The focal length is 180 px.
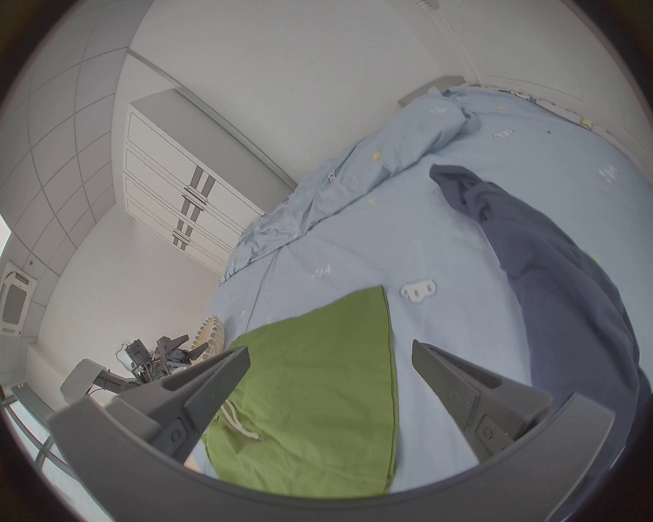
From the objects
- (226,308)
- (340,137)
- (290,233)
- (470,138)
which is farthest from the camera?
(340,137)

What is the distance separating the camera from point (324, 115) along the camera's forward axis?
1092mm

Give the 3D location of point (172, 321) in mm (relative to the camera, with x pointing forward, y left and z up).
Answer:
(2002, 2246, -880)

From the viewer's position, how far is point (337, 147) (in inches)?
50.54

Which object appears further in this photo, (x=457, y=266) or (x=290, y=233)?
(x=290, y=233)

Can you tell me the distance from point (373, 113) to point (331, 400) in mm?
1540

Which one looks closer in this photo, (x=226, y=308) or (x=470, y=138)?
(x=470, y=138)

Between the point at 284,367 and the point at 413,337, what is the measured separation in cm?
22.9

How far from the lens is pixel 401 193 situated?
1.215ft

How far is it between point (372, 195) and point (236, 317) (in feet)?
2.149

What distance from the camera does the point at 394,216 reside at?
34.7 cm

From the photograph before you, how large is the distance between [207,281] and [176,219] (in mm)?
1093

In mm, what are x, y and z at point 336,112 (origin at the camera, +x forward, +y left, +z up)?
(1063, -75, 1100)

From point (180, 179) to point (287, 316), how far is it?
1526 millimetres

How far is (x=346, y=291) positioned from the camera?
326 mm

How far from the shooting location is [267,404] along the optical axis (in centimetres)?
24.1

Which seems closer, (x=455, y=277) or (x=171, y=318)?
(x=455, y=277)

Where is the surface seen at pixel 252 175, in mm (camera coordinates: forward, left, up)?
(1317, 613, 714)

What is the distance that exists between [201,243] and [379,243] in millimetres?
2095

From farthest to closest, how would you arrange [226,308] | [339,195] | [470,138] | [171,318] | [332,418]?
1. [171,318]
2. [226,308]
3. [339,195]
4. [470,138]
5. [332,418]

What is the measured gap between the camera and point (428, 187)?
32.0 cm

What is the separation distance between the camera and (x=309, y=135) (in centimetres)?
123.4

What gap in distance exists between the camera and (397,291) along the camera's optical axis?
253 mm
